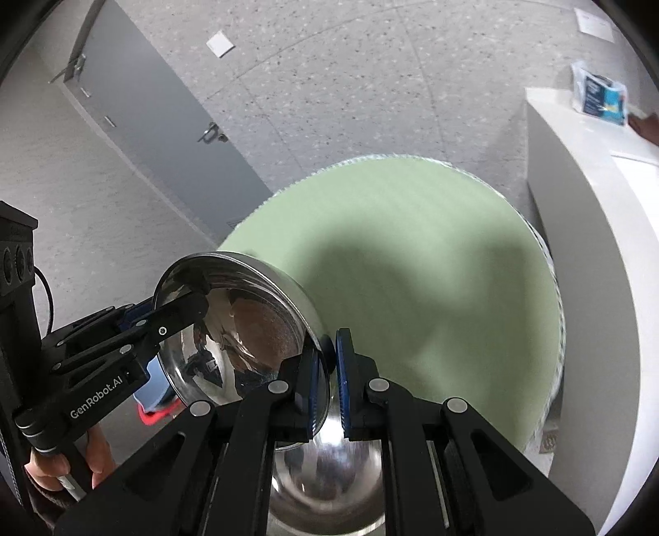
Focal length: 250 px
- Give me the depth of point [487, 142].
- 72.6 cm
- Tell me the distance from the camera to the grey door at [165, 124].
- 125.0 cm
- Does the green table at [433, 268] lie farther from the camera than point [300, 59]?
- no
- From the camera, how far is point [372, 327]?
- 29.4 cm
